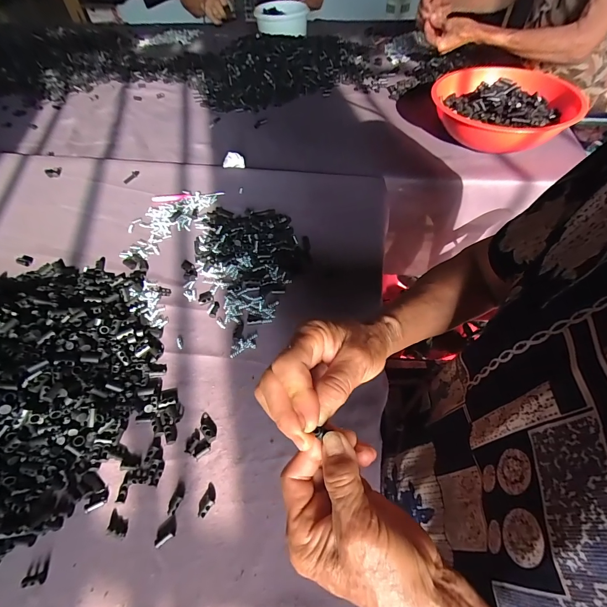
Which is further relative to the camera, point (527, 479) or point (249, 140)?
point (249, 140)

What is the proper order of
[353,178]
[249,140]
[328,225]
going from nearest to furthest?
[328,225]
[353,178]
[249,140]

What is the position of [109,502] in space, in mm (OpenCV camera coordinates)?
(-174, 178, 294)

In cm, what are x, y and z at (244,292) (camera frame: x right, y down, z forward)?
(-7.7, -1.4, 42.7)

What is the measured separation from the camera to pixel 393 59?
2.942 ft

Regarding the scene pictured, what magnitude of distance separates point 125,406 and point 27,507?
0.105 m

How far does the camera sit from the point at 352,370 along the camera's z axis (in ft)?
0.733

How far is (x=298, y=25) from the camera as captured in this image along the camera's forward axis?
101.0 cm

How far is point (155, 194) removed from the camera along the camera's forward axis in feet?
1.833

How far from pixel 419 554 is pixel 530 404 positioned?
0.369ft

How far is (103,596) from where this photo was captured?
25.8 cm

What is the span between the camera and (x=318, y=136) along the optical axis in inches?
27.15

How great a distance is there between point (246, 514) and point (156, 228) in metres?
0.412

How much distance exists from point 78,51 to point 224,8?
47.5cm

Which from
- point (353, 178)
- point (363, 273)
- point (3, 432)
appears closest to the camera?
point (3, 432)

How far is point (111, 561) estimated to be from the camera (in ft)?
0.886

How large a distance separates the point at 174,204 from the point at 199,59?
64.0 cm

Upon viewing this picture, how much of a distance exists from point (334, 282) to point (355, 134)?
416 millimetres

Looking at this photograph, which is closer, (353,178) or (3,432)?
(3,432)

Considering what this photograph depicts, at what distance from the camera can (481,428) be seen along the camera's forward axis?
25.1 cm

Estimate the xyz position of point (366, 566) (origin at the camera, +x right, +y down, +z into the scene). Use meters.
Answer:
(0.032, 0.136, 0.169)

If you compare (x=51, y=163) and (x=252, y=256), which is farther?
(x=51, y=163)

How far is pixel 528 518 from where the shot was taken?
189mm
